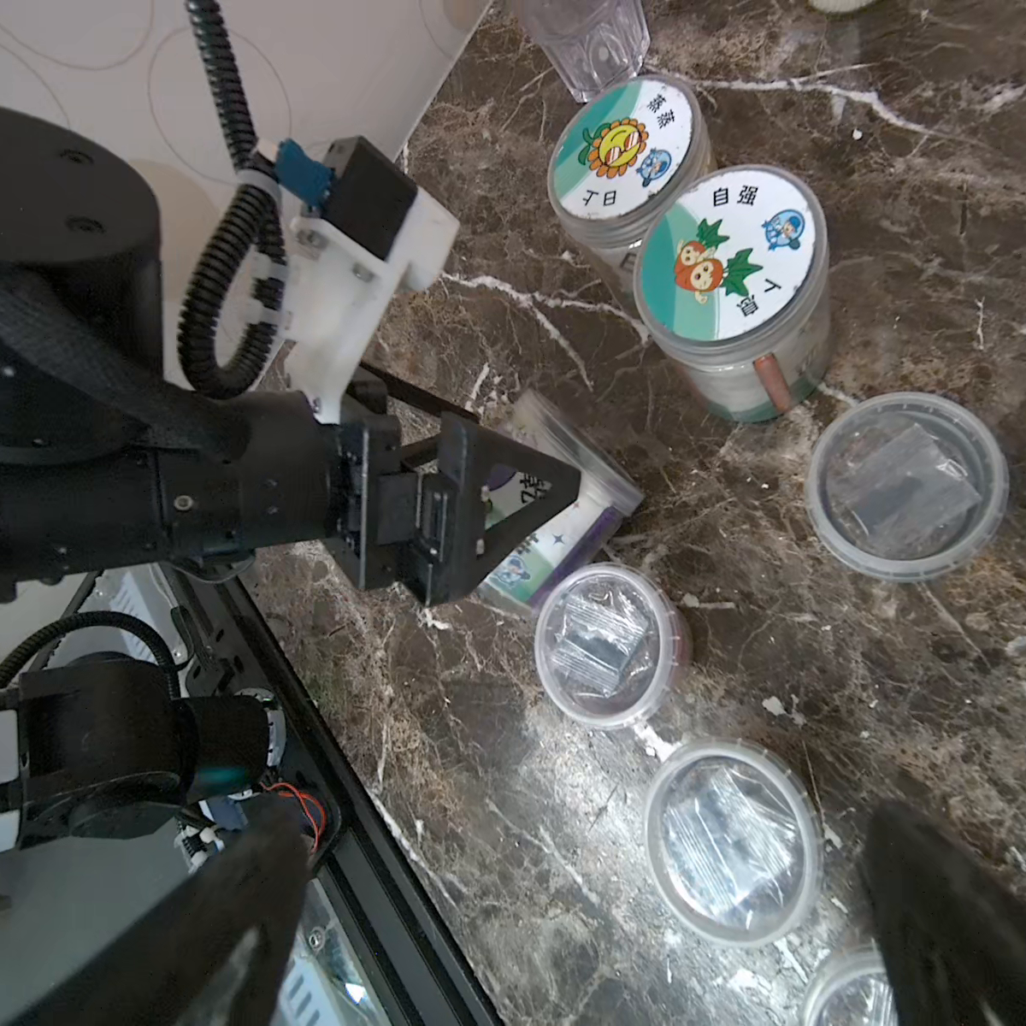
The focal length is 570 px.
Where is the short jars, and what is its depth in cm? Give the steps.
Location: (735, 845)
Endpoints: (647, 848), (820, 837)
Size in the image = √((820 - 647)² + (848 - 837)²) = 173 px
True size ≈ 6.7 cm
Depth = focal length × true size / size in the image = 570 × 6.7 / 173 = 22.1 cm
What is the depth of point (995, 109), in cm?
29.6
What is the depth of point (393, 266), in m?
0.212
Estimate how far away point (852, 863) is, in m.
0.255
